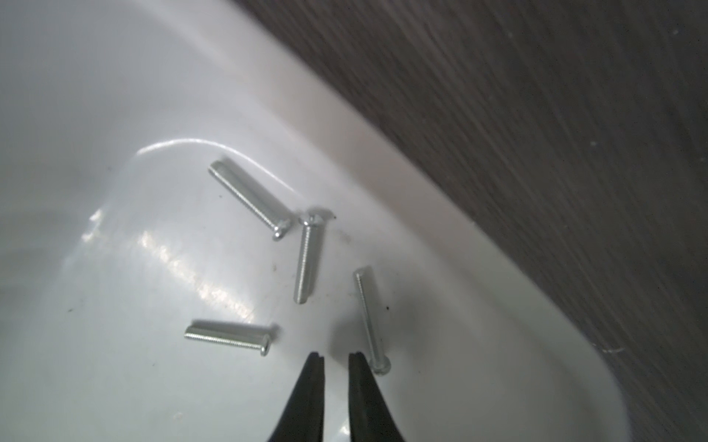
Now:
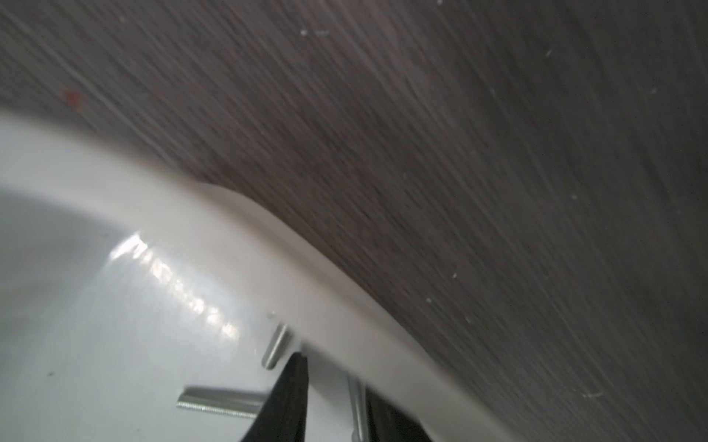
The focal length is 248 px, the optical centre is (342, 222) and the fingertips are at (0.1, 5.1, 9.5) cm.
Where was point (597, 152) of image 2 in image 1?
[616, 97]
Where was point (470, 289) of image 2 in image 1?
[489, 237]
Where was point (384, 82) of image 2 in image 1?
[404, 27]
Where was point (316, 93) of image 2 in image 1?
[338, 38]
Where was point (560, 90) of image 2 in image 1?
[579, 33]
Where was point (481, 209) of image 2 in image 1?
[499, 156]
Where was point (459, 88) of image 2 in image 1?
[477, 32]
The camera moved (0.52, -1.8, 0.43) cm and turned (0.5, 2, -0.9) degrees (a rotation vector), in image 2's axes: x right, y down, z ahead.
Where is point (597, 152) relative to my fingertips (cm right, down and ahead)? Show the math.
In image 1: (616, 97)
Lens distortion: small, but non-square pixels can throw off triangulation
Depth by eye ≈ 9.8 cm
Right of the camera ≈ 10.2 cm
Down from the camera ≈ -2.6 cm
From the fingertips = (right, down, depth) - fingertips = (10.2, -2.6, 9.8) - (0.1, 5.1, 9.5) = (10.1, -7.7, 0.3) cm
Between the fingers? no
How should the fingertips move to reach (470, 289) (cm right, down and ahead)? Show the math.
In image 1: (489, 237)
Lens distortion: small
With the camera's turn undone = (489, 237) rotated by (-0.5, -2, 0.9) degrees = (477, 241)
Disparity in y = 241 - 289 = -48 px
Pixels from centre = 241 - 222 = 19 px
Depth = (focal length * move down - pixels from centre * move ahead) / disparity = (248 * (-1.8) - 19 * 0.43) / (-48) = (-446.4 - 8.17) / (-48) = -454.57 / (-48) = 9.5 cm
Right of the camera ≈ 4.9 cm
Down from the camera ≈ 2.4 cm
From the fingertips = (right, down, depth) - fingertips = (4.9, 2.4, 9.5) - (0.1, 5.1, 9.5) = (4.8, -2.7, 0.0) cm
Between the fingers? no
